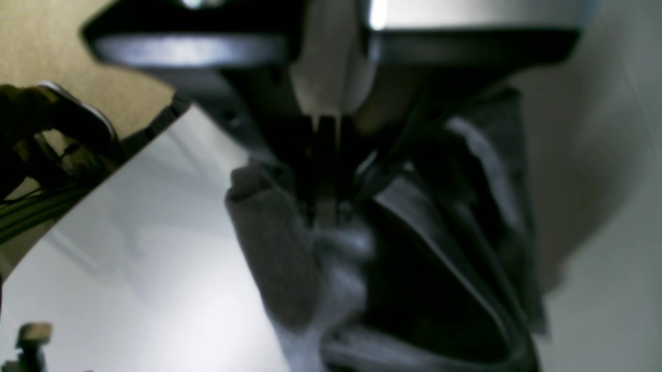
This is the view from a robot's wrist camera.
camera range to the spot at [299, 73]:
19 cm
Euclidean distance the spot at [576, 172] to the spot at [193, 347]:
35 cm
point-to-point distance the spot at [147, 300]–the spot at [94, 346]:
9 cm
